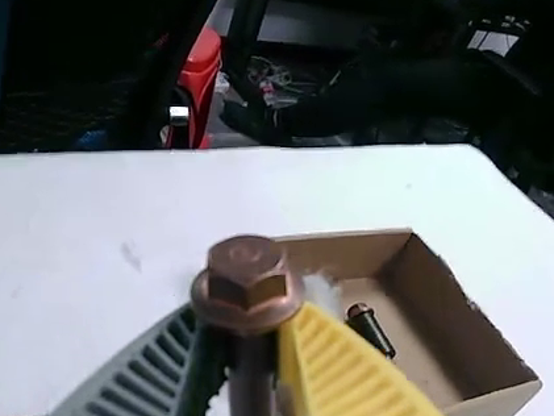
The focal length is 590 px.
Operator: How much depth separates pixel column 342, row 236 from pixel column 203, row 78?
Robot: 88.9 centimeters
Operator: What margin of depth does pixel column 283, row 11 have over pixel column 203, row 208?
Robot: 156.2 centimeters
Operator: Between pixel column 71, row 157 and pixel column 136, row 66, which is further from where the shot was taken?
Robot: Pixel column 136, row 66
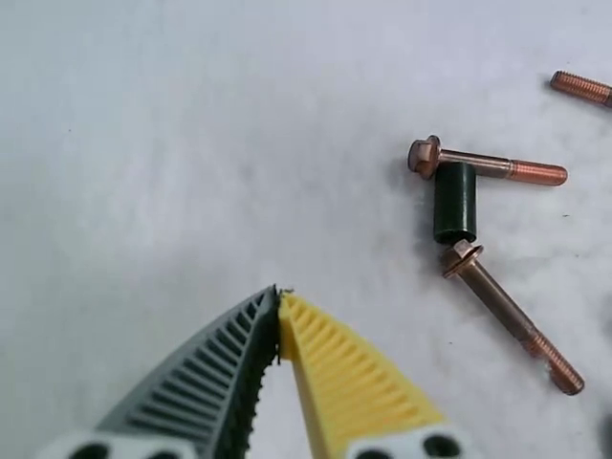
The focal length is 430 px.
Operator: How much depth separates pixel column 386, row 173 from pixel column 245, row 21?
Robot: 3.3 centimeters
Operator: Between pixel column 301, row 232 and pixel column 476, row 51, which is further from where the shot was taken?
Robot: Pixel column 476, row 51
